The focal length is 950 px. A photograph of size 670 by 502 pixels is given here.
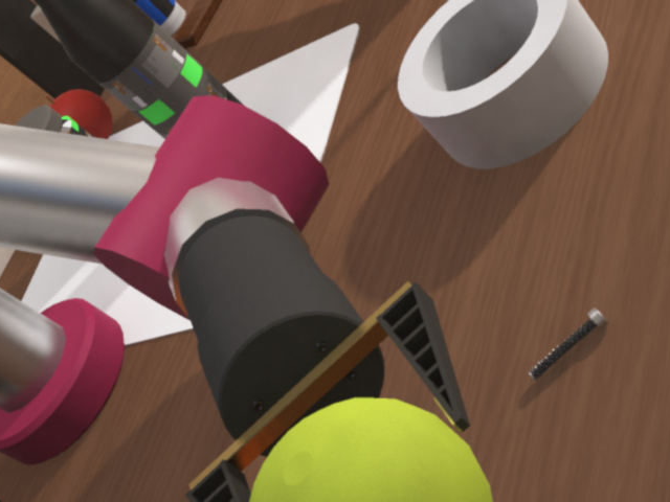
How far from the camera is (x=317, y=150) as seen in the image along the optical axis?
0.670 m

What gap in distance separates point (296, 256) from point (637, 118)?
198 millimetres

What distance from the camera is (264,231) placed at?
17.23 inches

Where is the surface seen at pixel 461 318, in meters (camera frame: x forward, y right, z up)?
(0.488, 0.065, -0.035)

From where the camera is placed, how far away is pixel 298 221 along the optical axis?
0.518 meters

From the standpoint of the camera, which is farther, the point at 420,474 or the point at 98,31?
the point at 98,31

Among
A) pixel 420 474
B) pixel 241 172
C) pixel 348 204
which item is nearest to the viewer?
pixel 420 474

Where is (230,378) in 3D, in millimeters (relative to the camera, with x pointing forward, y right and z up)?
(367, -40, -49)

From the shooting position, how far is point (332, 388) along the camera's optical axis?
1.261ft

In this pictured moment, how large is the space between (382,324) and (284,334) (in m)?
0.038

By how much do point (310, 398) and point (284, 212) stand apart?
12.5cm

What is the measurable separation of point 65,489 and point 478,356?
1.048 feet

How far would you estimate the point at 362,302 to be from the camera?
0.546 meters

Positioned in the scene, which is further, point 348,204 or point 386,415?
point 348,204

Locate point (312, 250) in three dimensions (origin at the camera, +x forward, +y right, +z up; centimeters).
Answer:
(60.8, -1.4, 0.0)

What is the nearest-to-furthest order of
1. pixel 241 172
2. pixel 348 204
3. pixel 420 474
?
pixel 420 474
pixel 241 172
pixel 348 204

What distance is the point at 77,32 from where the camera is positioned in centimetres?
64.8

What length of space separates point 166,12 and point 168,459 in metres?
0.543

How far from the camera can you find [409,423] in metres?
0.290

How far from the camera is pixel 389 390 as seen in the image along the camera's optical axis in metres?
0.492

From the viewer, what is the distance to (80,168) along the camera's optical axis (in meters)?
0.509

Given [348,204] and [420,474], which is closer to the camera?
[420,474]

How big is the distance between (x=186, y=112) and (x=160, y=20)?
49.2 cm
